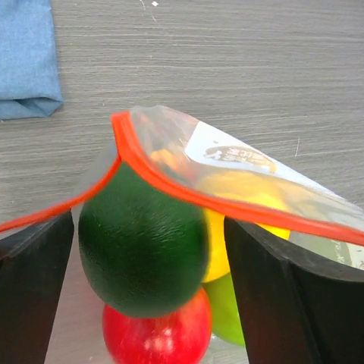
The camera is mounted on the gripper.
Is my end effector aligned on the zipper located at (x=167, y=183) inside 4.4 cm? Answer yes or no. yes
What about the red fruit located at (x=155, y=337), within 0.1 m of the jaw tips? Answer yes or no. yes
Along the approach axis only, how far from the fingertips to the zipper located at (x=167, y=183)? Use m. approximately 0.009 m
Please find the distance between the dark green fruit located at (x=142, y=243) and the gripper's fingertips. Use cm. approximately 2.0 cm
